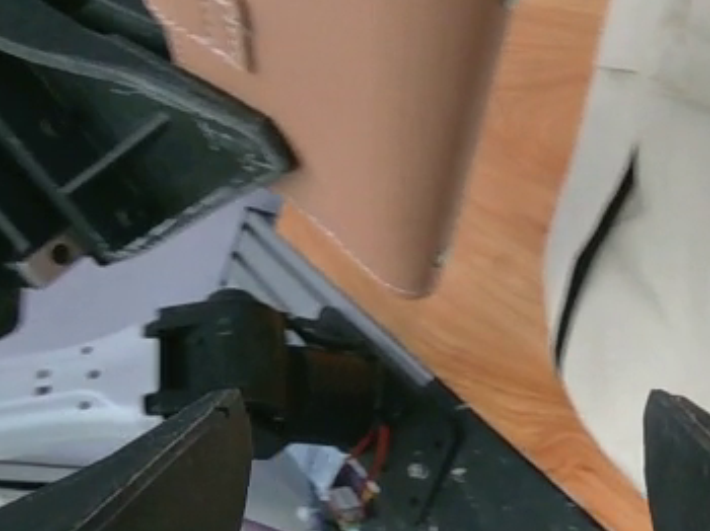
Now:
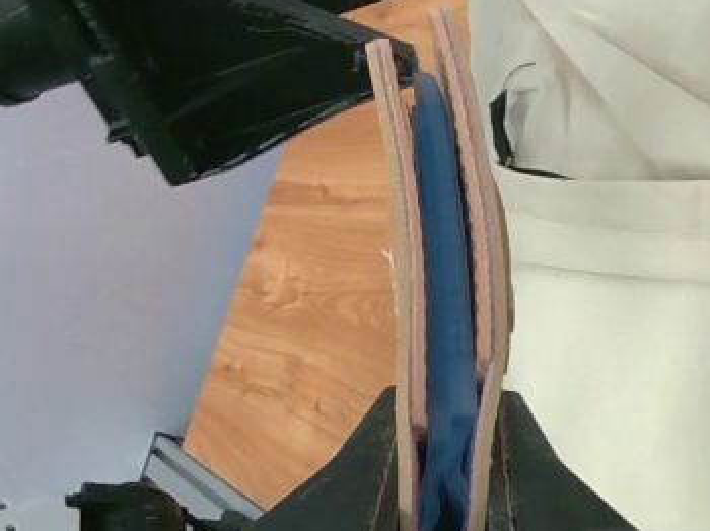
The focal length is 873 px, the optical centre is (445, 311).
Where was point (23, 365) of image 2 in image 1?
hidden
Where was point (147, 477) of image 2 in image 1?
[238, 255]
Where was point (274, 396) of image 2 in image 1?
hidden
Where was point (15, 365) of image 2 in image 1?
hidden
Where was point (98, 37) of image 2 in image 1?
moved
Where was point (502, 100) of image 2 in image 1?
out of view
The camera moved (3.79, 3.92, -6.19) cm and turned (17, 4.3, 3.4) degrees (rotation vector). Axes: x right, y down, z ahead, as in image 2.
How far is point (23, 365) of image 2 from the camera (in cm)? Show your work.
In image 1: hidden, so can't triangulate
Estimated depth ~ 77.7 cm
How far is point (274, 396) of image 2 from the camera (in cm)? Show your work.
In image 1: hidden, so can't triangulate
Estimated depth ~ 70.2 cm
